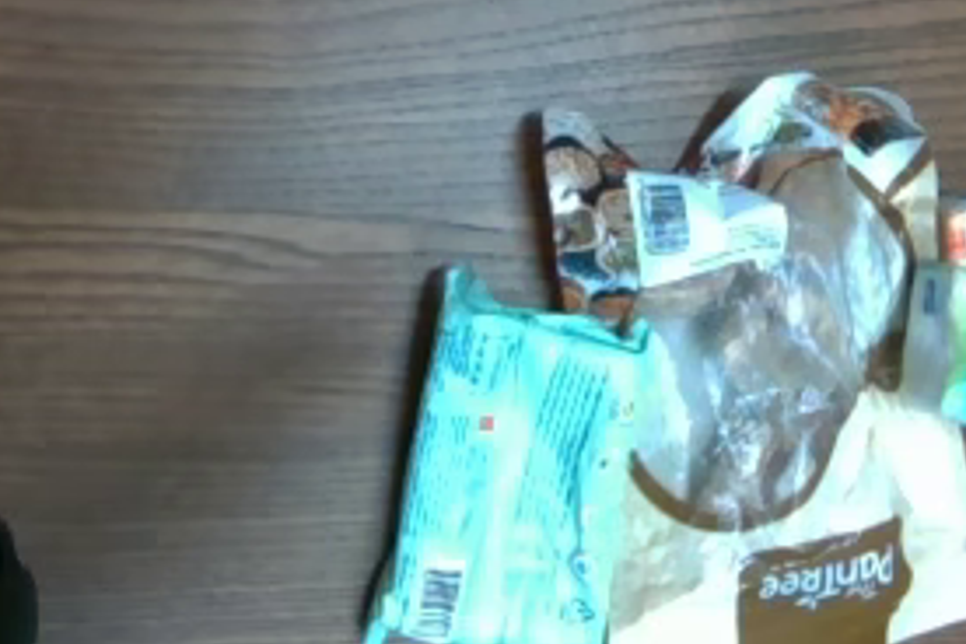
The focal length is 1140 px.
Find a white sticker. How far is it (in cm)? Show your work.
Position in the image: (712, 222)
Opposite edges: (636, 230), (782, 213)
Size in the image = √((782 - 636)² + (230 - 213)²) = 147 px
Real size ≈ 4.9 cm
Depth = focal length × real size / size in the image = 1140 × 4.9 / 147 = 38.0 cm
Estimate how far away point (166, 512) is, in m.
0.356
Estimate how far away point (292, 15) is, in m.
0.368
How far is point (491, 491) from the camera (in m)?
0.360
